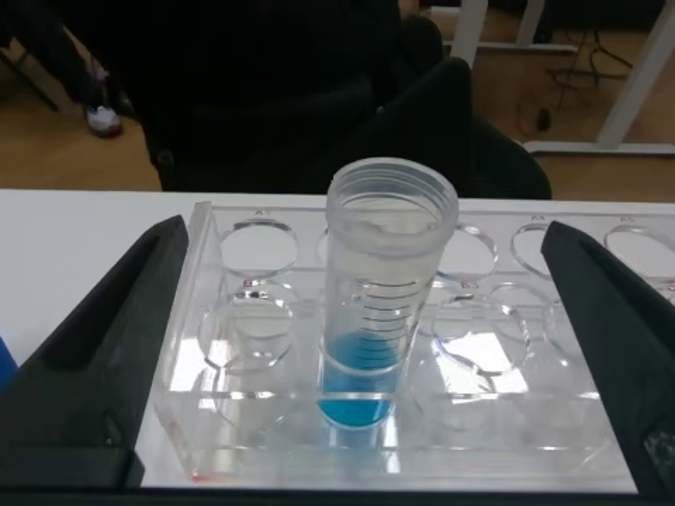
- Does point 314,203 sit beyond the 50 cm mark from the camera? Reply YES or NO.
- NO
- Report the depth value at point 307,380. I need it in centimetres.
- around 19.7 cm
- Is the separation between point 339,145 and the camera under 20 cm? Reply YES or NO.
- NO
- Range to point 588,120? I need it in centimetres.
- around 185.8 cm
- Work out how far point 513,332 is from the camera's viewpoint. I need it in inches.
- around 8.5 in
